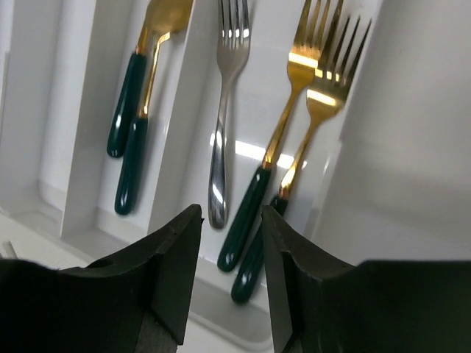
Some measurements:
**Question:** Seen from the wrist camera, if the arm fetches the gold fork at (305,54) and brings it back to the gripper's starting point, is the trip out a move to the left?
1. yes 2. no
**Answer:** 2. no

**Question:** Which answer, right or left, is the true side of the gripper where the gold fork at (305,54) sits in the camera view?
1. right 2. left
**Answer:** 1. right

